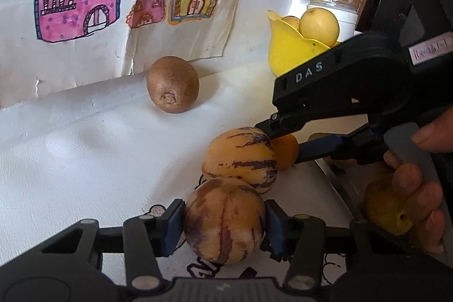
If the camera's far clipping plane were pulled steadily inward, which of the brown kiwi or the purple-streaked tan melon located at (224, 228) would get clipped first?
the brown kiwi
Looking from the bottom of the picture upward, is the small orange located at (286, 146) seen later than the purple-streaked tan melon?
yes
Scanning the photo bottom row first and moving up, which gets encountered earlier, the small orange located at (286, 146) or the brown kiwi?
the small orange
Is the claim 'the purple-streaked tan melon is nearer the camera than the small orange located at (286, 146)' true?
yes
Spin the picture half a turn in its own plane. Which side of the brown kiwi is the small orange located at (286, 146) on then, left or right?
left
